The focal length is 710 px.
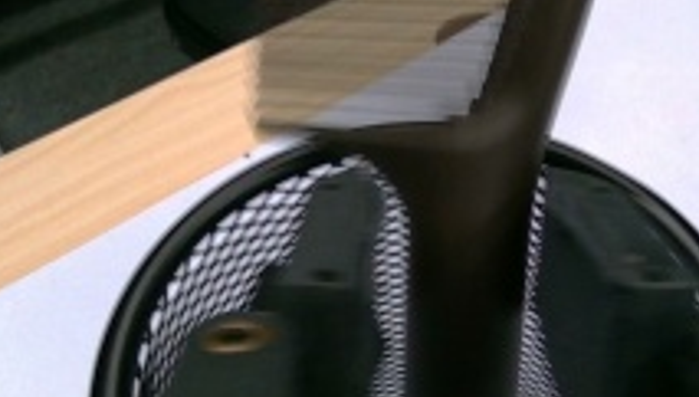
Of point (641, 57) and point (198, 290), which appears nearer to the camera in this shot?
point (198, 290)

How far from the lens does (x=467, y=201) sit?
0.095 meters

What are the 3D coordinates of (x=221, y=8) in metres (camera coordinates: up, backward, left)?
(0.203, -0.787, 0.134)

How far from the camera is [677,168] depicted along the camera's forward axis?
0.821ft

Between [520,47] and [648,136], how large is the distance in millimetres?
194

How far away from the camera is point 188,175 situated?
0.992 feet

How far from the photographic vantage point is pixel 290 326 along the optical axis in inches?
3.01

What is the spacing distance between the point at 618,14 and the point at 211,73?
0.645ft

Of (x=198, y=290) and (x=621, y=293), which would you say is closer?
(x=621, y=293)

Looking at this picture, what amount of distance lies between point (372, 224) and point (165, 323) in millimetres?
36

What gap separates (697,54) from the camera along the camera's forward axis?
0.299m

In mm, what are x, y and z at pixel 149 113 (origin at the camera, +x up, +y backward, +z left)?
(39, -338, 91)

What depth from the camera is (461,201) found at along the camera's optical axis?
0.313 ft

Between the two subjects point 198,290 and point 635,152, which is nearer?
point 198,290

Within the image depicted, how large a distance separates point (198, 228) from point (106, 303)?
5.16 inches

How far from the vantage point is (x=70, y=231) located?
0.286m

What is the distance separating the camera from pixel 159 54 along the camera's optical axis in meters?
1.519
